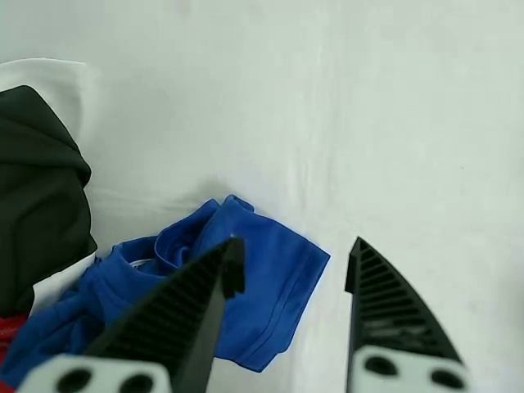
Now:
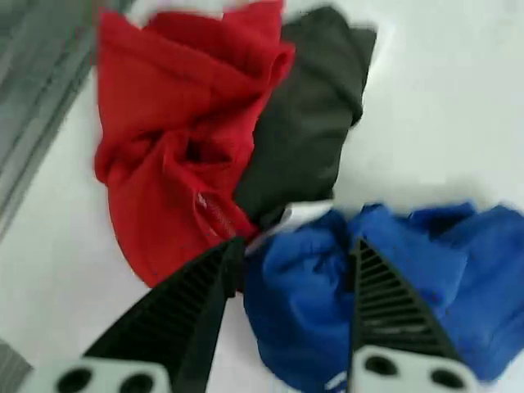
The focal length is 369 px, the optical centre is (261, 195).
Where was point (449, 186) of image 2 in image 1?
[199, 190]
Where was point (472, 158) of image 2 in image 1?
[207, 159]
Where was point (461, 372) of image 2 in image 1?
on the gripper
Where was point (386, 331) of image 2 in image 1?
on the gripper
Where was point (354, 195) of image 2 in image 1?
[130, 227]
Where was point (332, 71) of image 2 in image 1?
[17, 148]
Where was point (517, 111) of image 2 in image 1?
[226, 105]
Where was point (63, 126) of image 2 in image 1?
out of view
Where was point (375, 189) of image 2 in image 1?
[145, 215]
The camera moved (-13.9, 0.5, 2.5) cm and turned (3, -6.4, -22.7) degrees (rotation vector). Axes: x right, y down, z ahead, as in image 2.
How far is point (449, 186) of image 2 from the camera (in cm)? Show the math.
Match in image 1: (199, 190)
Lens distortion: small
With the camera's turn undone = (199, 190) rotated by (-3, 6.4, 22.7) degrees = (243, 194)
Disparity in x = 243 - 449 = -206 px
Pixels from centre = 243 - 261 = -18 px
Depth = (focal length * move right - pixels from centre * move ahead) / disparity = (369 * (-13.9) - (-18) * 2.5) / (-206) = (-5129.1 - (-45)) / (-206) = -5084.1 / (-206) = 24.7 cm
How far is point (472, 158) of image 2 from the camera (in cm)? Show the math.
Match in image 1: (207, 159)
Lens distortion: small
With the camera's turn undone = (207, 159) rotated by (-3, 6.4, 22.7) degrees = (262, 168)
Disparity in x = 262 - 472 = -210 px
Pixels from centre = 262 - 261 = 1 px
Depth = (focal length * move right - pixels from centre * move ahead) / disparity = (369 * (-13.9) - 1 * 2.5) / (-210) = (-5129.1 - 2.5) / (-210) = -5131.6 / (-210) = 24.4 cm
